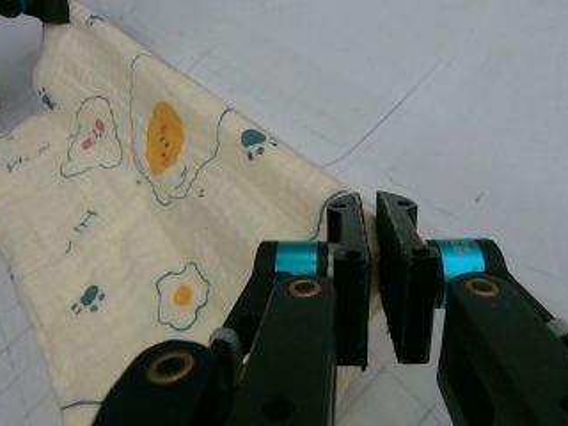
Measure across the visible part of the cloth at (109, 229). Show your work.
Real span ≈ 14.0 cm
Opposite edges: (35, 329), (212, 95)
Span in the image = √((212 − 35)² + (329 − 95)²) = 293 px
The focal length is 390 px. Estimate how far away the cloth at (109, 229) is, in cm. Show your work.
Distance from the camera = focal length × real span ÷ span in the image = 390 × 14.0 ÷ 293 = 18.6 cm
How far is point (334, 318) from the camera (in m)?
0.063
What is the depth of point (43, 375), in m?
0.169
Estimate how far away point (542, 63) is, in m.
0.173
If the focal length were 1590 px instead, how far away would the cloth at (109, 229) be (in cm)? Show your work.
Distance from the camera = focal length × real span ÷ span in the image = 1590 × 14.0 ÷ 293 = 76.0 cm
